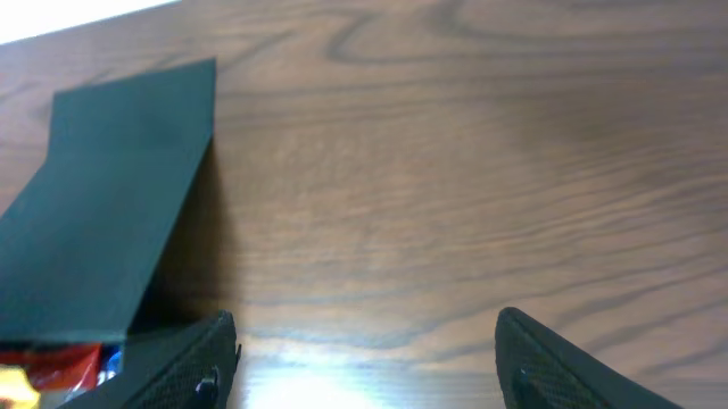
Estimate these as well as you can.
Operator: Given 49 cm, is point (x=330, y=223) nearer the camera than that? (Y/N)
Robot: Y
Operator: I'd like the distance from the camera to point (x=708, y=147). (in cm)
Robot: 23.7 cm
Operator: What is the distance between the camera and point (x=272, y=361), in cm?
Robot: 28.7 cm
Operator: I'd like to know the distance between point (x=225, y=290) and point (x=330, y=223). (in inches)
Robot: 4.2 in
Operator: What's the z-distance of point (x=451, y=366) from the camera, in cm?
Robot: 25.4 cm
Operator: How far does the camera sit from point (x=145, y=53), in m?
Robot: 0.376 m
